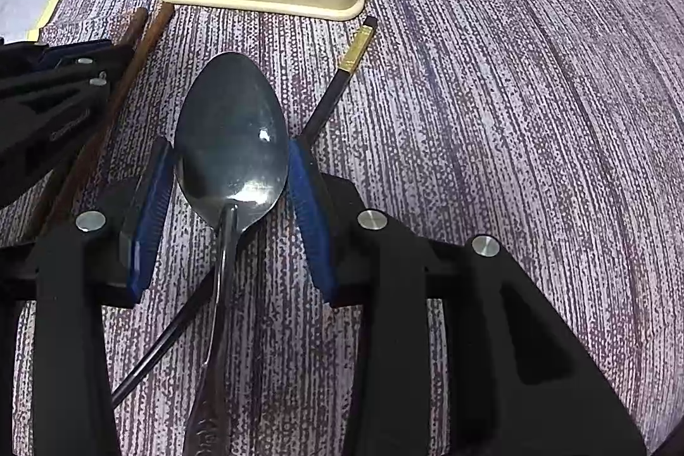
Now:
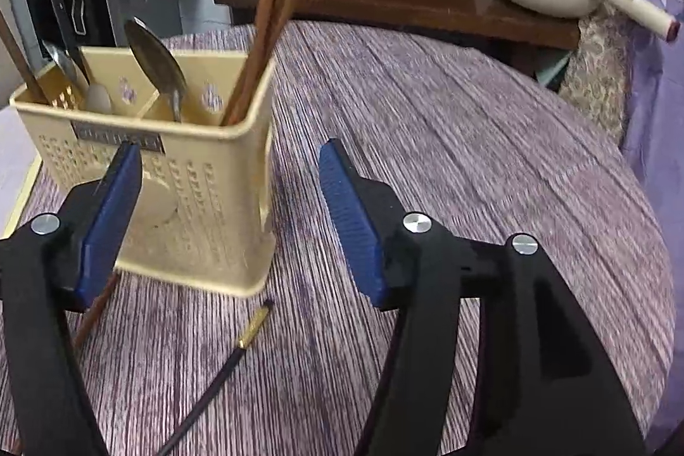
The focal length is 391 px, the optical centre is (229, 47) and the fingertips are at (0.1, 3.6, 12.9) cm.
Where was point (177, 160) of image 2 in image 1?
out of view
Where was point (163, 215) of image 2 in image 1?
out of view
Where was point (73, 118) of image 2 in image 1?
out of view
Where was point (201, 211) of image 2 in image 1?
out of view
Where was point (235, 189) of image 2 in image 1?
out of view
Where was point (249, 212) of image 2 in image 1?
out of view
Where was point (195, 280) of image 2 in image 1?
[279, 2]
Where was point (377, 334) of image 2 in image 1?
[503, 67]
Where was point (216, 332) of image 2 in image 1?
[310, 61]
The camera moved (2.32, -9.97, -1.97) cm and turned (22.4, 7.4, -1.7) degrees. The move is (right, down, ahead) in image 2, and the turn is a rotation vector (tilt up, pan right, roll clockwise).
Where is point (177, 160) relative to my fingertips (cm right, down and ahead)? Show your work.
In image 1: out of view, so can't triangulate
Estimated depth ≈ 17.1 cm
Right of the camera ≈ -2.4 cm
Down from the camera ≈ 5.1 cm
From the fingertips = (right, down, depth) - fingertips = (-2.4, 5.1, 17.1) - (0.1, 3.6, 12.9) = (-2.5, 1.5, 4.2) cm
Between the fingers? no
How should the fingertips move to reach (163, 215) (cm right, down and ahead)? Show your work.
In image 1: out of view, so can't triangulate
Estimated depth ≈ 19.7 cm
Right of the camera ≈ -3.6 cm
Down from the camera ≈ 9.1 cm
From the fingertips = (right, down, depth) - fingertips = (-3.6, 9.1, 19.7) - (0.1, 3.6, 12.9) = (-3.7, 5.5, 6.8) cm
Between the fingers? no
